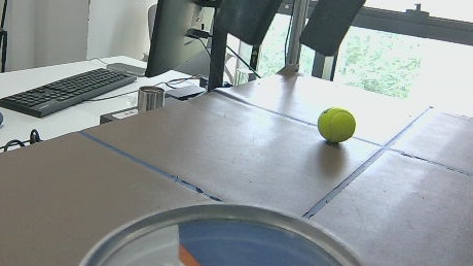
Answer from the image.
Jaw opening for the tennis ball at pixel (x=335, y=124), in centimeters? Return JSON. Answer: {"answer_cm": 6.5}
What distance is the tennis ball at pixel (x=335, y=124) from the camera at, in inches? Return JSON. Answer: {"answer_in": 34.1}
